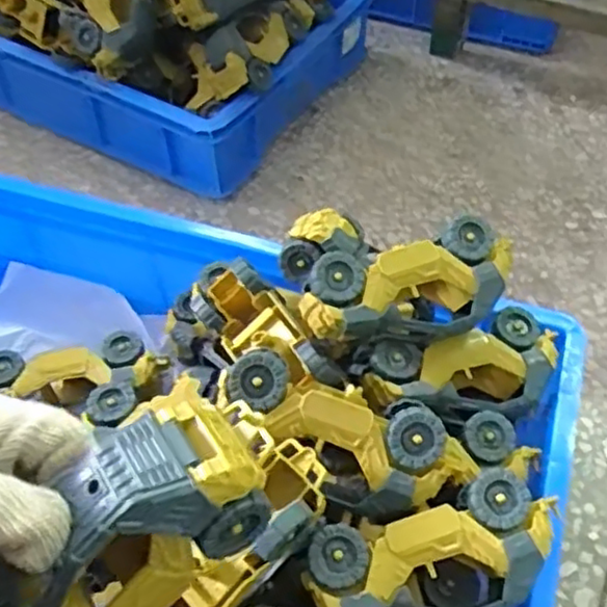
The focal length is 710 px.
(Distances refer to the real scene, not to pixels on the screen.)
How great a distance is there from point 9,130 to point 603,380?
82.1 centimetres

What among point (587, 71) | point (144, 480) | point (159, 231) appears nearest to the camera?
point (144, 480)

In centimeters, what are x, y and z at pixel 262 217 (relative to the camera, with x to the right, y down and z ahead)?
(-4.9, -10.5, 86.6)

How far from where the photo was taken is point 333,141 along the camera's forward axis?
3.096 ft

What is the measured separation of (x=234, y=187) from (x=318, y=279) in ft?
1.36

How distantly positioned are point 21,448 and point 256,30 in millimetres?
669

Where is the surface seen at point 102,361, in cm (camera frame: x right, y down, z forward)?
(-18.8, 5.4, 67.3)

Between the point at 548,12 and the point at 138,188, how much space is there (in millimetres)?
592

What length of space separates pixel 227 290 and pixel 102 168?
416mm

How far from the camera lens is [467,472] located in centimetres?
47.2

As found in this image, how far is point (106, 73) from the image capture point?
84.9 centimetres

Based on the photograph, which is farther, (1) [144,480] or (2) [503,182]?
(2) [503,182]

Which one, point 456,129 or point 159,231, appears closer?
point 159,231

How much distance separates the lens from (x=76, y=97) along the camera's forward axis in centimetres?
90.9

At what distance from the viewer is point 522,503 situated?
451mm

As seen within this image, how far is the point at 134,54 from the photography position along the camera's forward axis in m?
0.85

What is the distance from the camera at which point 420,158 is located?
0.92 metres

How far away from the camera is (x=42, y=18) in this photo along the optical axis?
885 mm

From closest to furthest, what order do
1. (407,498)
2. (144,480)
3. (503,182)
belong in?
(144,480)
(407,498)
(503,182)

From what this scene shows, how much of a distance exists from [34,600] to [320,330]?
26.6 cm

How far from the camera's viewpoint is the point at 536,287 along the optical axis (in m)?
0.79

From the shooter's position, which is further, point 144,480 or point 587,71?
point 587,71

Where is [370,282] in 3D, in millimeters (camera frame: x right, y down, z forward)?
(49, -16, 506)
